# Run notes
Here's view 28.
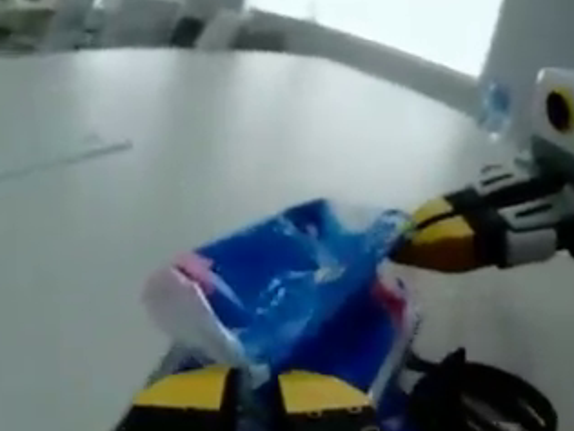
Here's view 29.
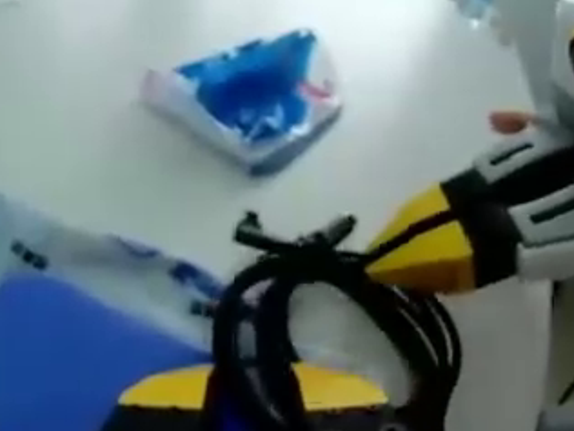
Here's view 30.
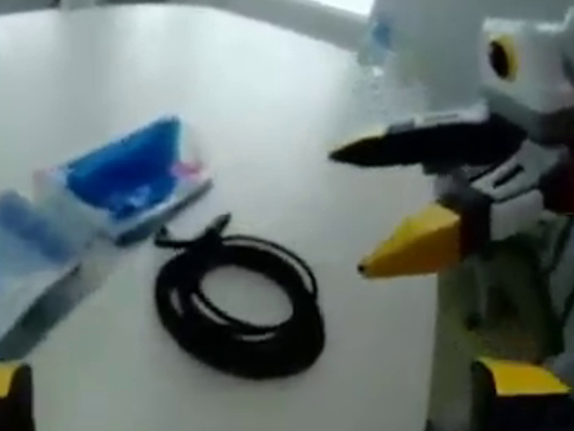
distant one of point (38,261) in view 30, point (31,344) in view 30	point (38,261) in view 30
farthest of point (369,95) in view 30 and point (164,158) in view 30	point (369,95) in view 30
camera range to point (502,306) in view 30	1688 mm
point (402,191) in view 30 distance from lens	473 mm
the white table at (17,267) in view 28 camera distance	212 mm
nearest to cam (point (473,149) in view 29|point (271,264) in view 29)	point (271,264) in view 29
